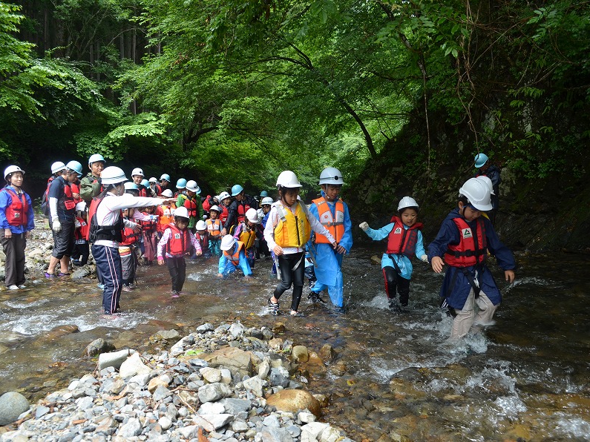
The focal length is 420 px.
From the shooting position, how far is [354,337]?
17.7 ft

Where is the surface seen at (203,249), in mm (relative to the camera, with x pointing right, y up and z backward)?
(-2473, -773, -11354)

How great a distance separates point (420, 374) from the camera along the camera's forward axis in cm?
430

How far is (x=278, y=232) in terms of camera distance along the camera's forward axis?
6.00m

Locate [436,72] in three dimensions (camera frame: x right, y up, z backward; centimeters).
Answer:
(304, 321, -902)

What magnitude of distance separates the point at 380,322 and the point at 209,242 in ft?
22.1

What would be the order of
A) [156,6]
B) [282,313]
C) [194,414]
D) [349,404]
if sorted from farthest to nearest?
1. [156,6]
2. [282,313]
3. [349,404]
4. [194,414]

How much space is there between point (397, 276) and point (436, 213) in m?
6.47

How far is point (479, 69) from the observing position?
1153 centimetres

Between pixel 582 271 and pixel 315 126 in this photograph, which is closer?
pixel 582 271

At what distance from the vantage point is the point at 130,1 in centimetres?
2082

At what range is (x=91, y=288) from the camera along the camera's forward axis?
7.95m

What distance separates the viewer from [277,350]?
4.76 metres

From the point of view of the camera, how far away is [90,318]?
6.07 m

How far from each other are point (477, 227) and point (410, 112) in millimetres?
10859

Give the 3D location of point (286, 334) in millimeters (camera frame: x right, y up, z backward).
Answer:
(-107, -1481, -5485)

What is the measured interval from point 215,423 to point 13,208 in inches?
246

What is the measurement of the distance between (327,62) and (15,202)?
874 cm

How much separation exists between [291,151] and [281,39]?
26.1 feet

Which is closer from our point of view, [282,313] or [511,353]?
[511,353]

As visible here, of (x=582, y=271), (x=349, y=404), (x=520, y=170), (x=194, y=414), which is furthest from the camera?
(x=520, y=170)

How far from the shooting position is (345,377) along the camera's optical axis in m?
4.31

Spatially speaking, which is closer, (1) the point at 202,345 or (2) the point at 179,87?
(1) the point at 202,345
